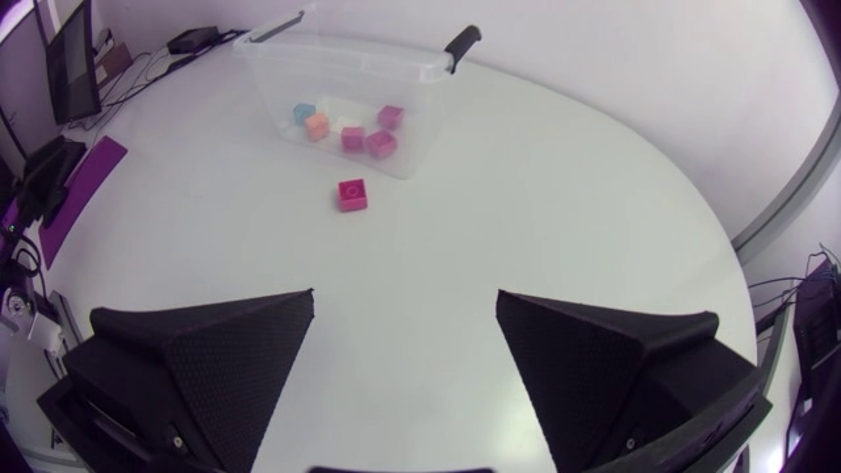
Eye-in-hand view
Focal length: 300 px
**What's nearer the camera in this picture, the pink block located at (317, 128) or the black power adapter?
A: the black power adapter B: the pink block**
B

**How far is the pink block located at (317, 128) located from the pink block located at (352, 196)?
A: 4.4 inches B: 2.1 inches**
A

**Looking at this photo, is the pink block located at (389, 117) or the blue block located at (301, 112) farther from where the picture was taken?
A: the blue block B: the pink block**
A

